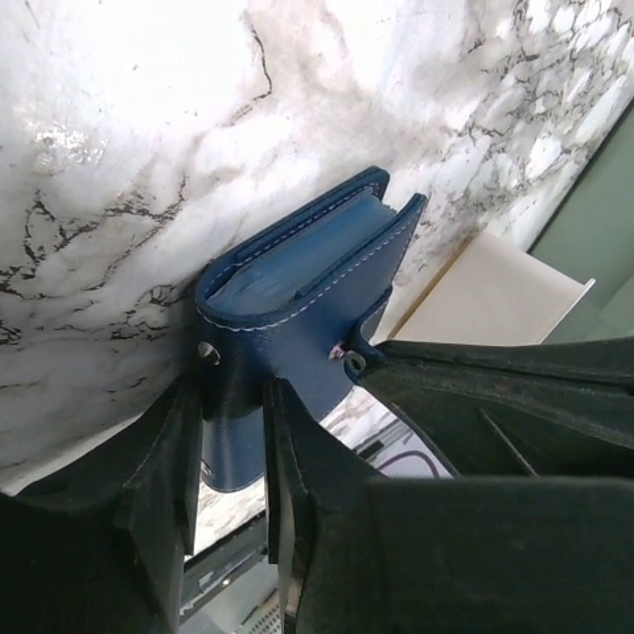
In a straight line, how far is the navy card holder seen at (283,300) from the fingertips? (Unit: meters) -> 0.039m
